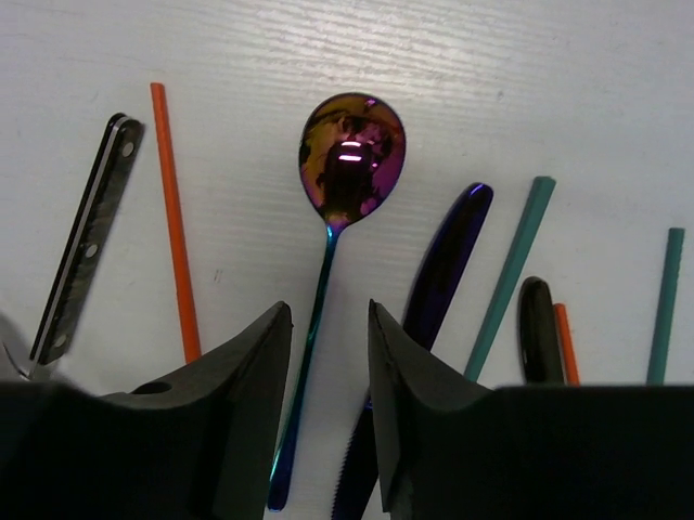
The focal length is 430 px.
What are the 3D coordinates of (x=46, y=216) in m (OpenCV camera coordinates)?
(-0.128, -0.021, 0.178)

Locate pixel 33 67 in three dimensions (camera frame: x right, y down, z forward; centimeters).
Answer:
(-12.1, -7.6, 16.1)

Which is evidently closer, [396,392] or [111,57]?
[396,392]

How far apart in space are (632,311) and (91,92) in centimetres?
24.8

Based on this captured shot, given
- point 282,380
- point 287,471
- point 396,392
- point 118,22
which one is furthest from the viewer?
point 287,471

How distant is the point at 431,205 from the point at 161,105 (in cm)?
11.4

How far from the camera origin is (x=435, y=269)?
0.18 meters

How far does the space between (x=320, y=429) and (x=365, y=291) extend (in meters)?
0.08

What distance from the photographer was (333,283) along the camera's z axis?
0.19 meters

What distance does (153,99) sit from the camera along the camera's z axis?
163mm

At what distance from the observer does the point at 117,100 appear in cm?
16.5

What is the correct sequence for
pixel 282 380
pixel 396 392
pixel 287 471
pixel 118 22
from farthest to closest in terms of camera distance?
pixel 287 471, pixel 118 22, pixel 282 380, pixel 396 392

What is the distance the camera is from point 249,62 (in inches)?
6.34

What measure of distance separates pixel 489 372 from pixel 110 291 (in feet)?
0.58

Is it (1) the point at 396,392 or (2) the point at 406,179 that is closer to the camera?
(1) the point at 396,392

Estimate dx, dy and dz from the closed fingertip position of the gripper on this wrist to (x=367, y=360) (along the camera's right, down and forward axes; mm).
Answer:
(15, 27, 49)

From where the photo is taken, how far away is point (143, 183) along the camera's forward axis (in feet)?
0.57

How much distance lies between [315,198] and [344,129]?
0.100 feet

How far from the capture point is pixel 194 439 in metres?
0.06

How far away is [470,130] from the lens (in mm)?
169

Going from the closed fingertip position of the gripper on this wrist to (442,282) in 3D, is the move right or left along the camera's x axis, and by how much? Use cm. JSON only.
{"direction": "right", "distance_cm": 4.8}

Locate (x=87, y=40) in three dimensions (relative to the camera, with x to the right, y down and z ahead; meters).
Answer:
(-0.098, -0.085, 0.159)

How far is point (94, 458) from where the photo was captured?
40 millimetres

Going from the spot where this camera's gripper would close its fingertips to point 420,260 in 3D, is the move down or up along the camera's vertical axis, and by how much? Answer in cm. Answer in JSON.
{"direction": "up", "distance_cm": 1.9}

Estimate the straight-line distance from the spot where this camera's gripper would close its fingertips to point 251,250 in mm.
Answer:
54

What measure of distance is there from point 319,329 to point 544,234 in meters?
0.11

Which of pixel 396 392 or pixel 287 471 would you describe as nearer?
pixel 396 392
